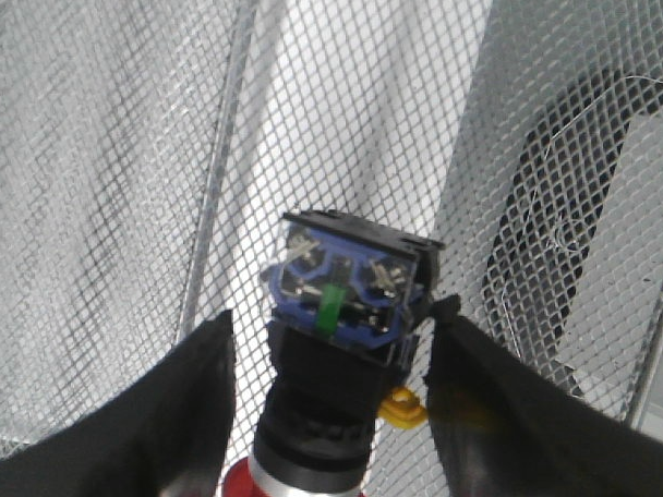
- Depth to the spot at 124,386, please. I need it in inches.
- 9.9 inches from the camera.
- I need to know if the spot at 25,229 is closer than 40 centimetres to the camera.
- Yes
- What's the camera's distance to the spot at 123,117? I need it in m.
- It's roughly 0.230 metres from the lens.
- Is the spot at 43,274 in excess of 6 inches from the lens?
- Yes
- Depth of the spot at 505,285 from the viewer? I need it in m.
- Its depth is about 0.243 metres.
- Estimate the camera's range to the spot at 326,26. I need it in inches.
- About 9.0 inches.
